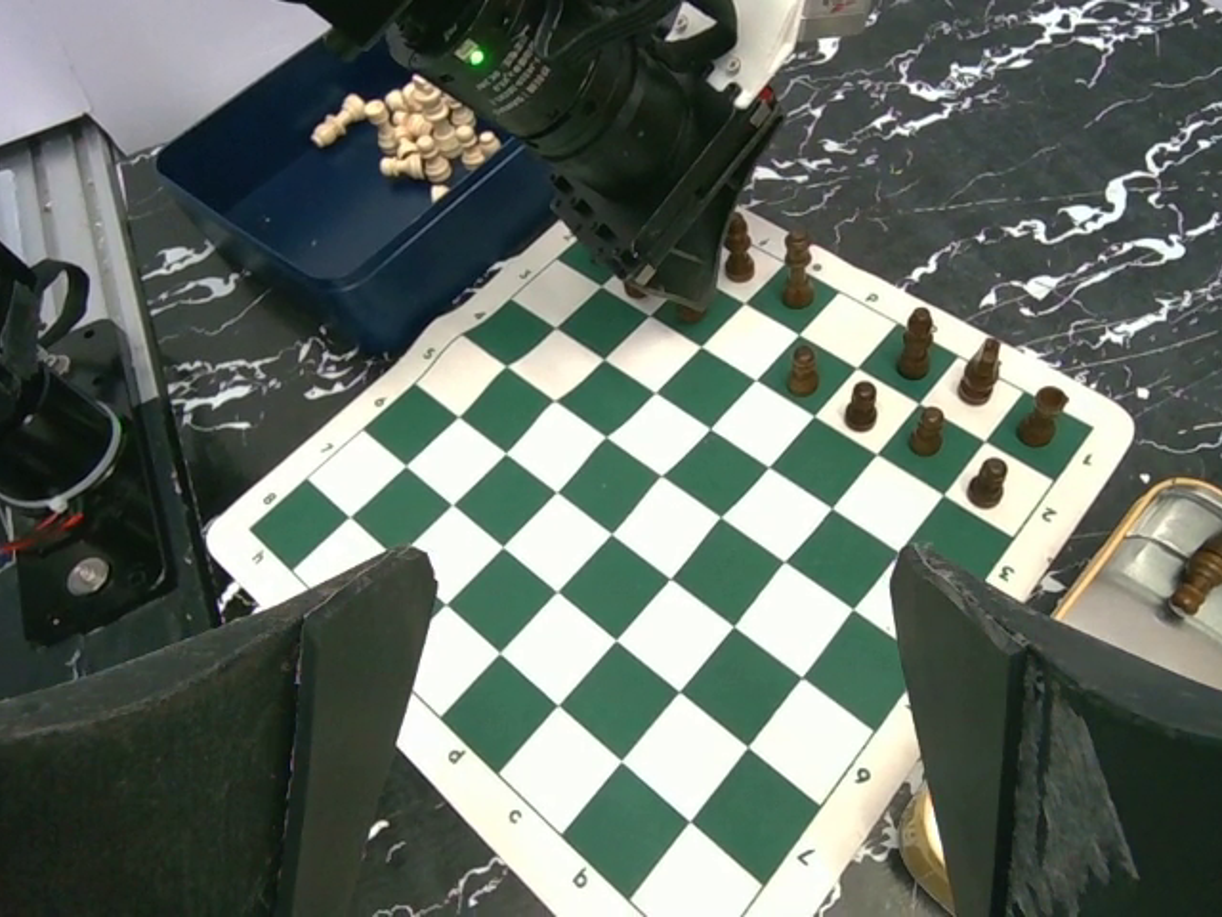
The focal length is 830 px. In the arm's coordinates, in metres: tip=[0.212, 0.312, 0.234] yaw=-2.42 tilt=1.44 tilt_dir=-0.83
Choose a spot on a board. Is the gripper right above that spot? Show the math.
Board: at (661, 524)
Going straight down, the gripper lands at: (732, 797)
Offset right in the picture: about -0.031 m
Offset up in the picture: about 0.123 m
Picture right, in the arm's axes = (cos(yaw), sin(yaw)) = (cos(-2.42), sin(-2.42)) = (-0.751, -0.661)
Picture up, in the arm's axes = (-sin(yaw), cos(yaw)) = (0.661, -0.751)
Move = offset right * picture right + offset up * picture up = -0.031 * (-0.751, -0.661) + 0.123 * (0.661, -0.751) = (0.105, -0.072) m
New position = tip + move = (0.212, 0.312) + (0.105, -0.072) = (0.317, 0.240) m
Length of the move = sqrt(0.105^2 + (-0.072)^2) = 0.127 m
Lined up (within 0.02 m)? 0.127 >= 0.02, so no
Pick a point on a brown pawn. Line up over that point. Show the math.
Brown pawn: at (1039, 425)
Going straight down, the gripper lands at: (732, 797)
Offset right in the picture: about 0.149 m
Offset up in the picture: about 0.158 m
Picture right, in the arm's axes = (cos(yaw), sin(yaw)) = (cos(-2.42), sin(-2.42)) = (-0.751, -0.661)
Picture up, in the arm's axes = (-sin(yaw), cos(yaw)) = (0.661, -0.751)
Move = offset right * picture right + offset up * picture up = 0.149 * (-0.751, -0.661) + 0.158 * (0.661, -0.751) = (-0.007, -0.217) m
New position = tip + move = (0.212, 0.312) + (-0.007, -0.217) = (0.205, 0.095) m
Length of the move = sqrt((-0.007)^2 + (-0.217)^2) = 0.217 m
Lined up already (within 0.02 m)? 0.217 >= 0.02, so no
